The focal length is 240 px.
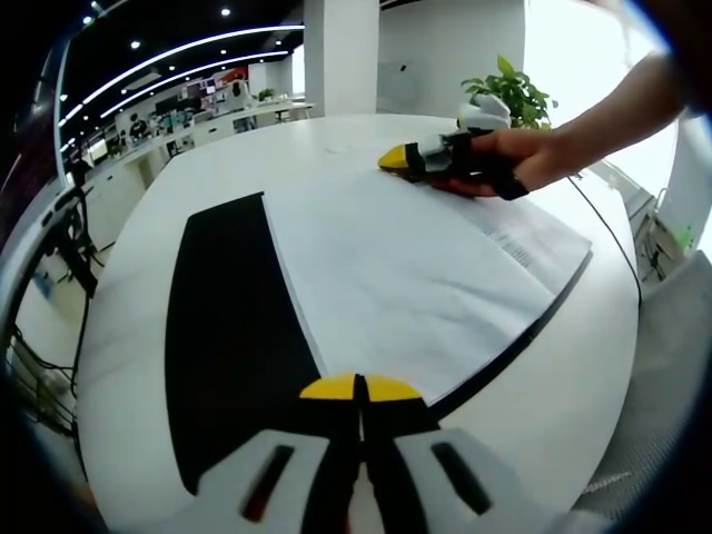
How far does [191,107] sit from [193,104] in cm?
7.2

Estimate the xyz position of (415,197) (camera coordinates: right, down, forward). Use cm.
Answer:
(6.8, -8.3, 26.5)

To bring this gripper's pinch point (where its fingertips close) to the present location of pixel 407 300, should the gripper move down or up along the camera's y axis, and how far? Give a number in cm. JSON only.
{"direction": "up", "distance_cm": 3.5}

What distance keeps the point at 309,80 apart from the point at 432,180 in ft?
9.92

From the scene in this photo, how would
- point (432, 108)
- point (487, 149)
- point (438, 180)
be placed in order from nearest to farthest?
point (487, 149) < point (438, 180) < point (432, 108)

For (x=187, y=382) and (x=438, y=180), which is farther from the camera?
(x=438, y=180)

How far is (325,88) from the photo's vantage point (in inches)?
81.42

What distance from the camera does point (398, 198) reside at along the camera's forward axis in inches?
10.37

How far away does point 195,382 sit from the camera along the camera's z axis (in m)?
0.11

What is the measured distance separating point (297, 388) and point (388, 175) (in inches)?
11.48

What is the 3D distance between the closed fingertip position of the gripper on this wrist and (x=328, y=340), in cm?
3.4

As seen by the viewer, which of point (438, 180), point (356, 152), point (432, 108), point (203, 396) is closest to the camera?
point (203, 396)

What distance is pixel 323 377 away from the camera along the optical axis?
121mm

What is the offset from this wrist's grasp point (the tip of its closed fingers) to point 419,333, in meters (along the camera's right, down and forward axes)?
(0.035, -0.017, 0.025)

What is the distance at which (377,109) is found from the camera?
3.13m

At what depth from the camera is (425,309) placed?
153mm

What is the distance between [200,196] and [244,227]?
0.554ft

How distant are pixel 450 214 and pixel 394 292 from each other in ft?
0.42

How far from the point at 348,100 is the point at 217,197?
2765mm

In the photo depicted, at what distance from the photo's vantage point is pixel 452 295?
0.16m

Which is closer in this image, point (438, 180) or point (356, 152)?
point (438, 180)

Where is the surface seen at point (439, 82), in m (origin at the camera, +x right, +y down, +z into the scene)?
(0.990, -2.239, 2.067)

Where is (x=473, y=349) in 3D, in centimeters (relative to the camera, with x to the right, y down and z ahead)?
(7.2, 5.2, 12.9)

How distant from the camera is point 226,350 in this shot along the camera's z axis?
0.13 metres

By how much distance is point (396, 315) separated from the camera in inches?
5.92

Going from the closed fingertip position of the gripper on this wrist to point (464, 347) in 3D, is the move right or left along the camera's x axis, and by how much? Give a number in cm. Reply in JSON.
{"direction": "right", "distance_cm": 6.3}
